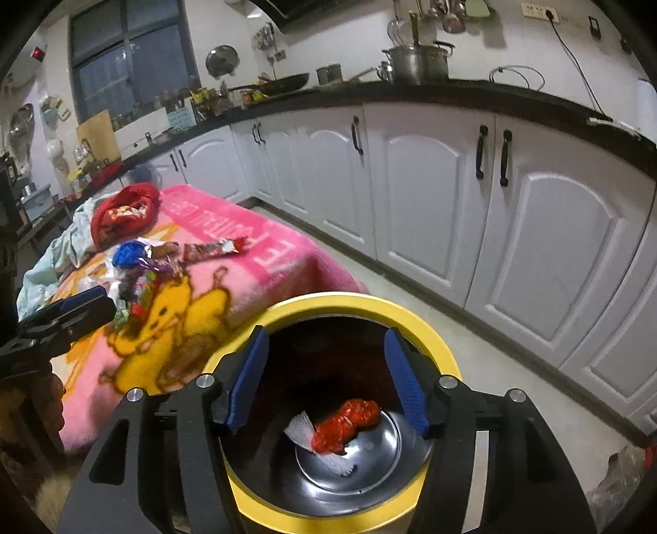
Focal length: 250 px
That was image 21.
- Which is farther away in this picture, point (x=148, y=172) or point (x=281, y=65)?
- Point (x=281, y=65).
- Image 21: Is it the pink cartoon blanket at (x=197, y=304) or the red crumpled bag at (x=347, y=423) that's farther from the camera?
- The red crumpled bag.
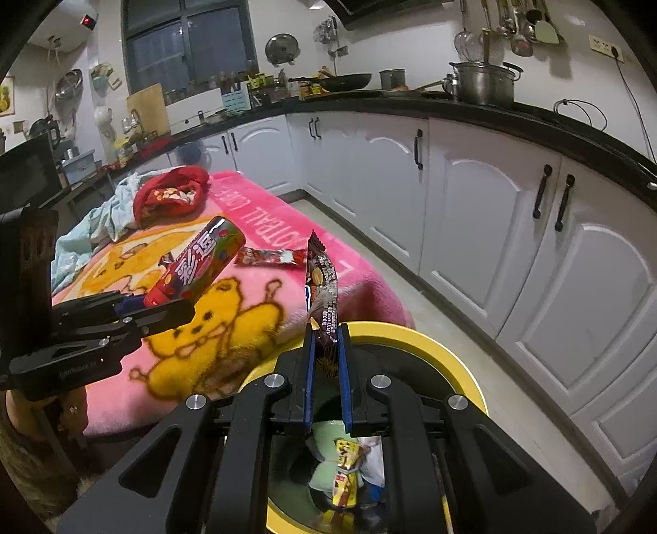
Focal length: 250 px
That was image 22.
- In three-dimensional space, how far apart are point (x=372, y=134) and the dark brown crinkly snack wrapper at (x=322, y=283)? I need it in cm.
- 88.2 centimetres.
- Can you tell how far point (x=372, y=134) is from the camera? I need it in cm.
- 83.2 centimetres.
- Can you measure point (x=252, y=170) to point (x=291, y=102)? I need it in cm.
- 64.2 centimetres.
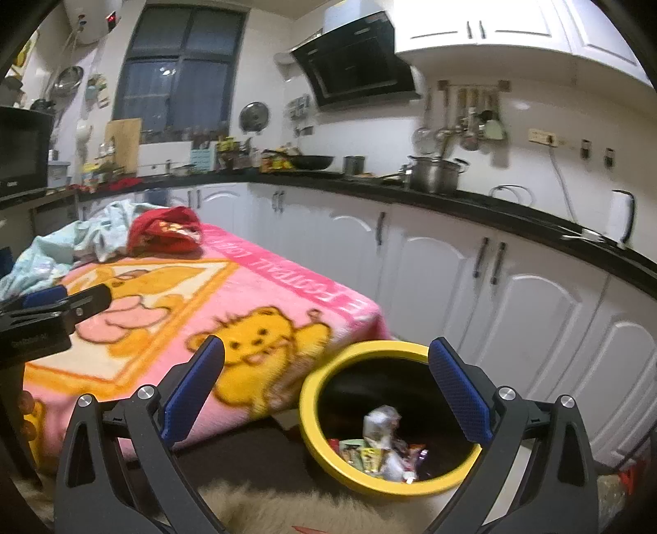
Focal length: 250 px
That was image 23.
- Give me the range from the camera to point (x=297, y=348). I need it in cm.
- 31.2 centimetres.
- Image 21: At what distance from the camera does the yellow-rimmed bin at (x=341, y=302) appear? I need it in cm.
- 30.1 centimetres.
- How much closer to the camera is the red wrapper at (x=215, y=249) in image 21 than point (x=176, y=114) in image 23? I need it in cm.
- 130.6 centimetres.
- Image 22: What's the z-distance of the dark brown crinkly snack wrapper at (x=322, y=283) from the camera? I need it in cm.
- 13.2 centimetres.
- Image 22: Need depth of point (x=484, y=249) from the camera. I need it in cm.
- 59.1 centimetres.
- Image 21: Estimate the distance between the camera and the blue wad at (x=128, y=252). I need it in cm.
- 29.2 centimetres.
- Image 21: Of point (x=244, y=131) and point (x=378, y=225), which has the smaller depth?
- Point (x=378, y=225).
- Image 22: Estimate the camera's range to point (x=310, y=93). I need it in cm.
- 172.5 centimetres.
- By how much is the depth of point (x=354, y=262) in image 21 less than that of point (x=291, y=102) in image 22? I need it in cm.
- 44.4 centimetres.
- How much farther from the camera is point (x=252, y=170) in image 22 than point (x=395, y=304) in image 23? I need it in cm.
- 62.7 centimetres.
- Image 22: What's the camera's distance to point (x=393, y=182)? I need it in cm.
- 85.5 centimetres.
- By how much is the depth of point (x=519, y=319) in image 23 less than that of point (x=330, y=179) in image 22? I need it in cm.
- 76.1 centimetres.
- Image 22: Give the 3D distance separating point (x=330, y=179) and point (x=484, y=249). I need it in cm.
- 95.6 centimetres.
